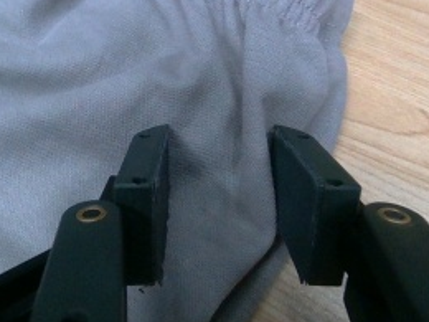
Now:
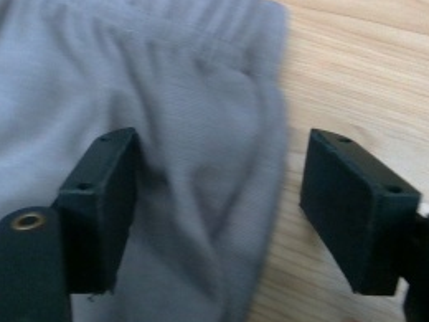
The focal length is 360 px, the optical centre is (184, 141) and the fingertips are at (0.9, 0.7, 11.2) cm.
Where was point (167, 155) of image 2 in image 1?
[245, 97]
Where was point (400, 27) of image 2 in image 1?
out of view
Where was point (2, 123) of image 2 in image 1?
[92, 57]
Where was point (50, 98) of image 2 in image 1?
[136, 41]
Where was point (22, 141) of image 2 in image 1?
[107, 77]
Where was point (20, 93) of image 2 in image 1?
[110, 33]
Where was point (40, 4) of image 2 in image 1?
out of view
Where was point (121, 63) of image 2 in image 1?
[206, 15]
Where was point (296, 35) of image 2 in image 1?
[371, 22]
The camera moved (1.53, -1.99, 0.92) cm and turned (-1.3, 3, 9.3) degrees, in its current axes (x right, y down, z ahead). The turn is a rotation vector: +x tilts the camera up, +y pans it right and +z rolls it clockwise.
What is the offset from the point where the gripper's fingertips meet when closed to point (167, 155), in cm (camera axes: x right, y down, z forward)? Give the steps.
Match in image 1: (245, 97)
Lens distortion: small
Without the rotation = (245, 97) rotated by (1.3, -3, -9.3) degrees = (217, 81)
Disparity in y = 81 - 155 = -74 px
Pixels from centre = 81 - 141 = -60 px
Depth = (focal length · move down - pixels from centre · move ahead) / disparity = (360 · (-1.99) - (-60) · 0.92) / (-74) = (-716.4 - (-55.2)) / (-74) = -661.2 / (-74) = 8.9 cm
Right of the camera = (x - centre x) · depth / focal length = (167 - 184) · 8.9 / 360 = -0.4 cm
Down from the camera = (y - centre y) · depth / focal length = (155 - 141) · 8.9 / 360 = 0.3 cm
Offset = (right, down, depth) - fingertips = (-0.4, 0.3, 8.9) - (0.9, 0.7, 11.2) = (-1.3, -0.4, -2.3) cm
If I closed now, would that point be between the fingertips? yes
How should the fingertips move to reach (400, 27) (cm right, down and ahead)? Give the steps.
Match in image 1: out of view, so can't triangulate
Depth by eye ≈ 13.4 cm
Right of the camera = (x - centre x) · depth / focal length = (400 - 184) · 13.4 / 360 = 8.0 cm
Down from the camera = (y - centre y) · depth / focal length = (27 - 141) · 13.4 / 360 = -4.2 cm
Offset = (right, down, depth) - fingertips = (8.0, -4.2, 13.4) - (0.9, 0.7, 11.2) = (7.1, -4.9, 2.2) cm
If I closed now, would that point be between the fingertips? no
